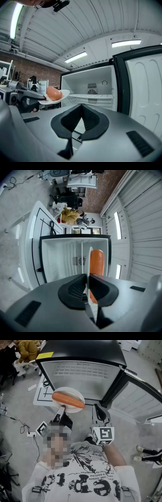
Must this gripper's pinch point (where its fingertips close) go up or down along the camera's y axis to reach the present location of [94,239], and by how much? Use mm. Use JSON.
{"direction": "up", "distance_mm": 121}

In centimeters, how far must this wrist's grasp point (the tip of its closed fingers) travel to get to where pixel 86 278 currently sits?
1.8

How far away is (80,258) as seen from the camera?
47.0 cm

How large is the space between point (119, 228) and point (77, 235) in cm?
195.2

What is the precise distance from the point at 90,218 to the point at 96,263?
382.0cm

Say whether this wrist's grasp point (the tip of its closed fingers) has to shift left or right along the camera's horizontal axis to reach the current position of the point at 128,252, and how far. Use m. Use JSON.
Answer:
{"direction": "right", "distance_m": 1.599}

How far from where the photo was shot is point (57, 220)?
1.195 meters

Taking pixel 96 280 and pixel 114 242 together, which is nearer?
pixel 96 280

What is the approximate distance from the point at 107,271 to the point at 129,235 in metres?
1.831

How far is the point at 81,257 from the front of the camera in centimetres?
30.4

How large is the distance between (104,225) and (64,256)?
359.7 cm

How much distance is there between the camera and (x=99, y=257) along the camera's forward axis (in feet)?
0.375

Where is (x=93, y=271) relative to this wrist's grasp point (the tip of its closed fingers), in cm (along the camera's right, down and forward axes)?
(1.2, -0.1, 0.3)

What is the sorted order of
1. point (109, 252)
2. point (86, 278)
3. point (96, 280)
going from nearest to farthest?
point (96, 280), point (86, 278), point (109, 252)

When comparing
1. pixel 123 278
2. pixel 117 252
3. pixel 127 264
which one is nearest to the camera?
pixel 127 264

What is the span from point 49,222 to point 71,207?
1574 millimetres

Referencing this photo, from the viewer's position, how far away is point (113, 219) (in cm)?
201.8

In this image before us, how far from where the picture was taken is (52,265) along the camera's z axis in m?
0.349

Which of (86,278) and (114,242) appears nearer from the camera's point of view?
(86,278)

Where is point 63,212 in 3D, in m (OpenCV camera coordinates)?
(-0.560, -1.134, 1.178)

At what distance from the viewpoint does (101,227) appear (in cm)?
306.2

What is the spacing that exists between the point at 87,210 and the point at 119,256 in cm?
353.8

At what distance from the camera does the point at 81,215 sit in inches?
59.80

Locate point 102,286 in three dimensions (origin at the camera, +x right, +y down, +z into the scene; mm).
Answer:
(34, 59, 63)

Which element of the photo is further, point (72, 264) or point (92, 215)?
point (92, 215)

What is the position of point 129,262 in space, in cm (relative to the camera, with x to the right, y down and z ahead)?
(168.2, 42.9, 116.3)

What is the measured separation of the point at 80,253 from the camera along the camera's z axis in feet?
1.529
